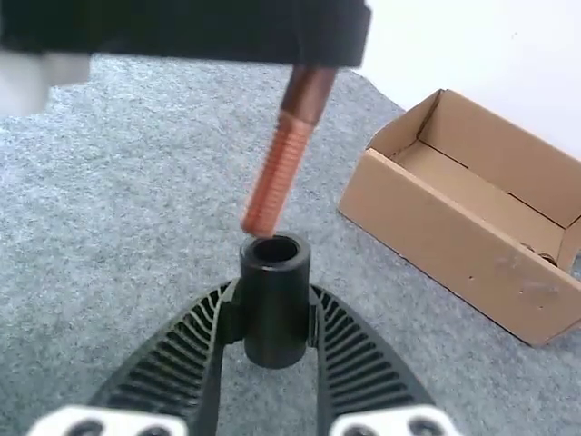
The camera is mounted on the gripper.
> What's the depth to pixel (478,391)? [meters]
0.273 m
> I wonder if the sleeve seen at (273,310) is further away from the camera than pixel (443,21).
No
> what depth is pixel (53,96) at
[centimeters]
35.2 cm
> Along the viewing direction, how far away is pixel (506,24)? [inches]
16.8 in
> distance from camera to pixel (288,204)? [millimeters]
342 mm
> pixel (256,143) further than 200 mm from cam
Yes
